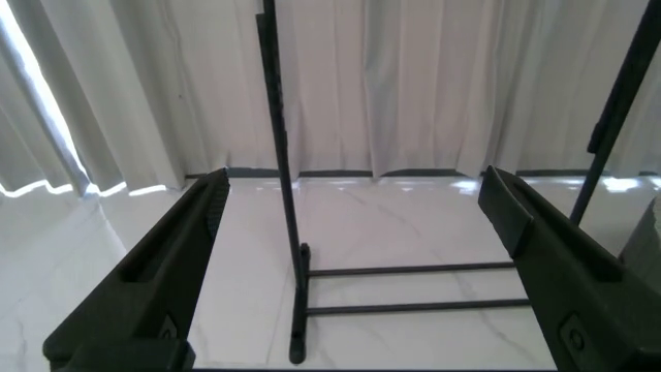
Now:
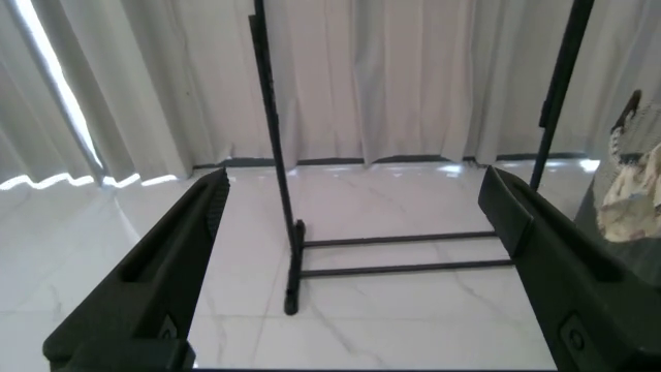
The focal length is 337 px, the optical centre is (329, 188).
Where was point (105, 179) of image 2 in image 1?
[89, 187]
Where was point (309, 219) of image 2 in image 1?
[314, 242]
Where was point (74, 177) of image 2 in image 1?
[54, 185]
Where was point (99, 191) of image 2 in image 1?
[80, 201]
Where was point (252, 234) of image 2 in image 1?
[251, 258]
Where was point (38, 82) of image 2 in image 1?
[9, 80]
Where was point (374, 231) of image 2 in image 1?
[387, 258]
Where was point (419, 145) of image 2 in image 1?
[433, 157]
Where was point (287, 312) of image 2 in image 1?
[293, 360]
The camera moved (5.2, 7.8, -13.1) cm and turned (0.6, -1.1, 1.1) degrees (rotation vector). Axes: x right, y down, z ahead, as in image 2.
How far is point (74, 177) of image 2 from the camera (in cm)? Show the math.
Same point in image 1: (54, 185)
Lens distortion: small
Without the rotation = (54, 185) rotated by (-0.6, 1.1, -1.1) degrees = (65, 194)
Parallax in y = 194 - 177 = 17 px
Pixels from centre = 194 - 188 = 6 px
Depth = (focal length * move down - pixels from centre * move ahead) / parallax = (337 * 7.8 - 6 * (-13.1)) / 17 = (2628.6 - (-78.6)) / 17 = 2707.2 / 17 = 159.2 cm
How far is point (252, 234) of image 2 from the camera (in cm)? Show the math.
Same point in image 1: (251, 258)
Lens distortion: small
Without the rotation = (251, 258) rotated by (-0.6, 1.1, -1.1) degrees = (259, 263)
Parallax in y = 263 - 234 = 29 px
Pixels from centre = 263 - 188 = 75 px
Depth = (focal length * move down - pixels from centre * move ahead) / parallax = (337 * 7.8 - 75 * (-13.1)) / 29 = (2628.6 - (-982.5)) / 29 = 3611.1 / 29 = 124.5 cm
